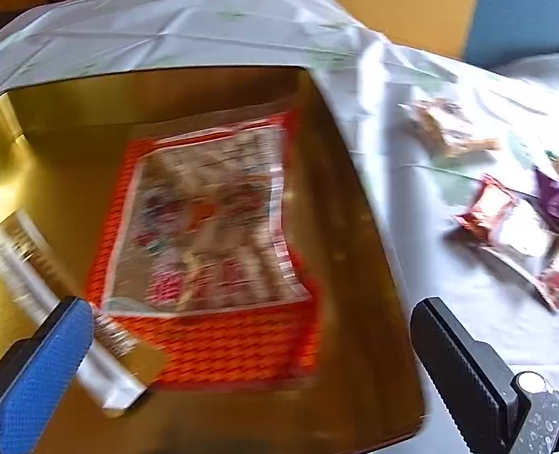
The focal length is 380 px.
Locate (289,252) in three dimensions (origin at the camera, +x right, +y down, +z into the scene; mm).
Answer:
(6, 14, 207)

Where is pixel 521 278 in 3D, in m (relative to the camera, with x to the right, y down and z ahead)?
(0.183, 0.043, 0.245)

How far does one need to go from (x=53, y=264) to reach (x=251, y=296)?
0.13m

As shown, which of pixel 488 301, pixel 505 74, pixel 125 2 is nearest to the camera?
pixel 488 301

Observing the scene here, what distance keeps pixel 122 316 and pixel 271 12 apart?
0.45 metres

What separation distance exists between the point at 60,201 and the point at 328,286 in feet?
0.66

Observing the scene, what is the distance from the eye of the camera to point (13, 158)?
0.27m

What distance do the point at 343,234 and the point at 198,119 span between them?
14.6 centimetres

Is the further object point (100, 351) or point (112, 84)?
point (112, 84)

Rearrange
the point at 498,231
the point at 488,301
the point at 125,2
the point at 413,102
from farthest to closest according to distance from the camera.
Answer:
the point at 125,2
the point at 413,102
the point at 498,231
the point at 488,301

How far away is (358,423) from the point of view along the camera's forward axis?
0.584ft

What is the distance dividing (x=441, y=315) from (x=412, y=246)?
0.17 meters

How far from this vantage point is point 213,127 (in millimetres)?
280

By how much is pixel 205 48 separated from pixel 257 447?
1.288ft

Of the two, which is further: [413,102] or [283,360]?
[413,102]

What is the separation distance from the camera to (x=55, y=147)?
0.28 metres

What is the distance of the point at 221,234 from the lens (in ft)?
0.73

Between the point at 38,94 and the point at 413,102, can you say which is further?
the point at 413,102

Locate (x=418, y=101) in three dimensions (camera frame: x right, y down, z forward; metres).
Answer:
(0.135, -0.118, 0.338)

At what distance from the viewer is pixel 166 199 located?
0.820ft

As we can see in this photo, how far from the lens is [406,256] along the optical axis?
0.25 metres

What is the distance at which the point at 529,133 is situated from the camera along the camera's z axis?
14.64 inches

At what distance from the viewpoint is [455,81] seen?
0.39m
